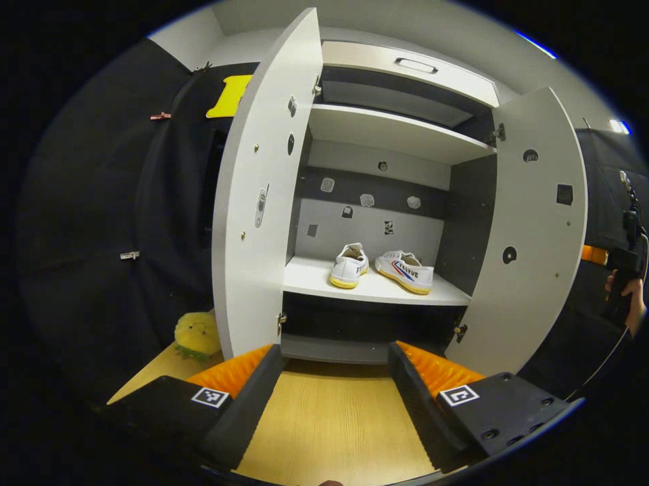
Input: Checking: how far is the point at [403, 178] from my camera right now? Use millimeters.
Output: 648 millimeters
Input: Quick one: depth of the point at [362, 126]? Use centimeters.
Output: 49.0 centimeters
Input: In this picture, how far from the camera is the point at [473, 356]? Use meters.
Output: 0.331 meters
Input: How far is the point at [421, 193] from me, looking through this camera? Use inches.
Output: 25.6 inches
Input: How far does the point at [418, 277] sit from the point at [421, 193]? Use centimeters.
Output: 35.3 centimeters
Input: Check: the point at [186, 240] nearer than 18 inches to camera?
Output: no
